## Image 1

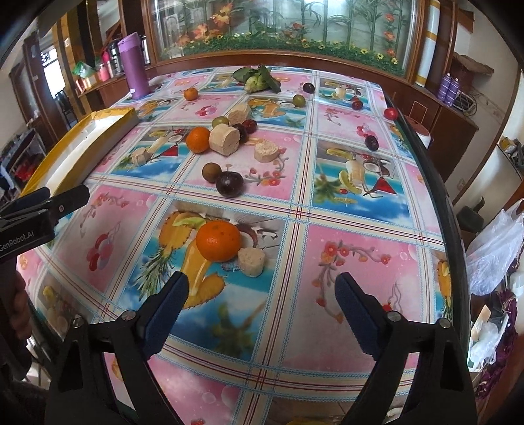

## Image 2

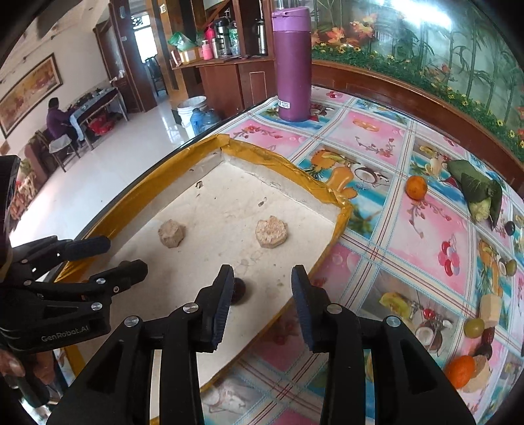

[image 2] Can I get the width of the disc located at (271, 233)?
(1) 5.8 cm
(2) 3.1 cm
2
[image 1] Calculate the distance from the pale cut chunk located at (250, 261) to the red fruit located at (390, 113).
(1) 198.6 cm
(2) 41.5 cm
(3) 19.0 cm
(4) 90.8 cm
2
